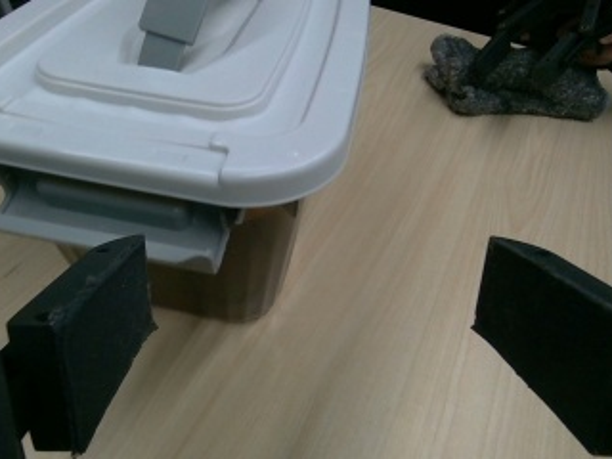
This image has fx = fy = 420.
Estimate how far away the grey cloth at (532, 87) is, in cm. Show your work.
Physical span ~ 17.4 cm
Opposite edges: (427, 70), (606, 100)
Apparent span = sqrt((606 - 427)**2 + (100 - 70)**2) = 181 px
Depth = focal length * physical span / apparent span = 420 * 17.4 / 181 = 40.4 cm
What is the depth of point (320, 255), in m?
0.283
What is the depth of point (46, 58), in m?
0.173
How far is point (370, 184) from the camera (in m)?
0.335
